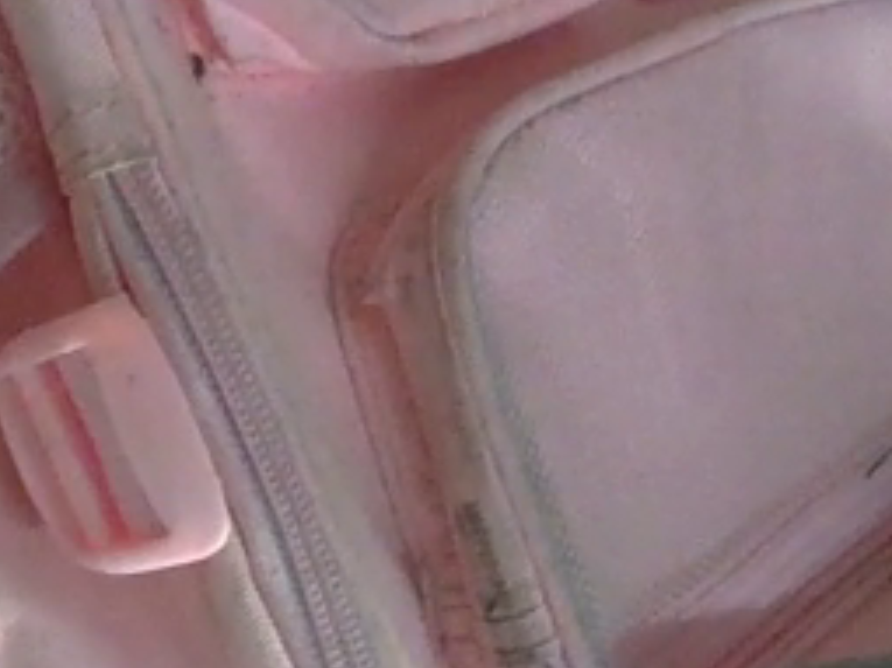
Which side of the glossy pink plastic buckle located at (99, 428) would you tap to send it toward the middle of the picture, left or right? Left
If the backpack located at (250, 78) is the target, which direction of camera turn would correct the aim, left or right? Left
